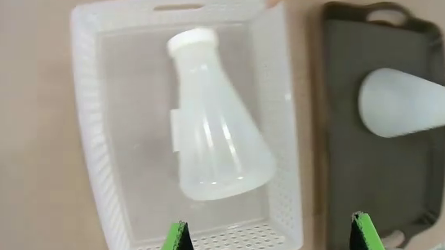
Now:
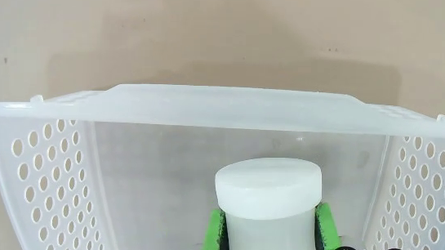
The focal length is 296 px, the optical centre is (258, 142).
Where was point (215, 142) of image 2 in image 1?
[165, 47]
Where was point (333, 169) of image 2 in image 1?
[225, 53]
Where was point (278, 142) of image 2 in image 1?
hidden
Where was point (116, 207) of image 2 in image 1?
[111, 98]
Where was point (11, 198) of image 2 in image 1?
[77, 51]
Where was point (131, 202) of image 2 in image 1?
[121, 92]
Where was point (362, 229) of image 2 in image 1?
[252, 89]
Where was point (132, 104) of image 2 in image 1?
out of view
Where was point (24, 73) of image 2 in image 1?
[57, 30]
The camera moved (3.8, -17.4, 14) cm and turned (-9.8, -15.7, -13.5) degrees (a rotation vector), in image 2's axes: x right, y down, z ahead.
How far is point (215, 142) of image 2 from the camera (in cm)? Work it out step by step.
In image 1: (165, 47)
Lens distortion: too large to triangulate
Depth by eye ≈ 16.5 cm
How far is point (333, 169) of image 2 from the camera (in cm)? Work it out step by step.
In image 1: (225, 53)
Lens distortion: small
With the camera's turn undone = (225, 53) rotated by (9.8, 15.7, 13.5) degrees = (337, -4)
Disparity in y = -4 − 169 = -173 px
Pixels from centre = -4 − 142 = -146 px
Depth = (focal length × move down − pixels from centre × move ahead) ÷ disparity = (296 × (-17.4) − (-146) × 14) ÷ (-173) = (-5150.4 − (-2044)) ÷ (-173) = -3106.4 ÷ (-173) = 18.0 cm
